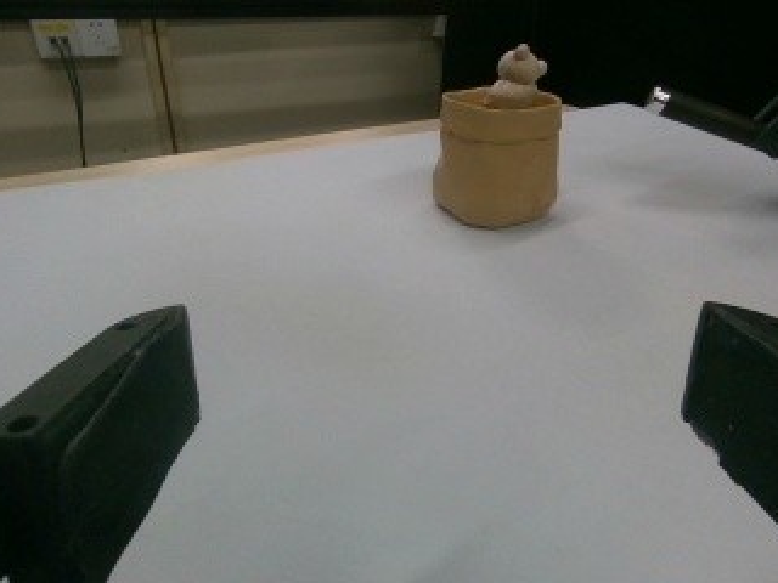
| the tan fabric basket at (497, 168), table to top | 7.7 cm |
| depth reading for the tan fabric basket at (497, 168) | 32.5 cm |
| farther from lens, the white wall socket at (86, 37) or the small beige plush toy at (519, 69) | the white wall socket |
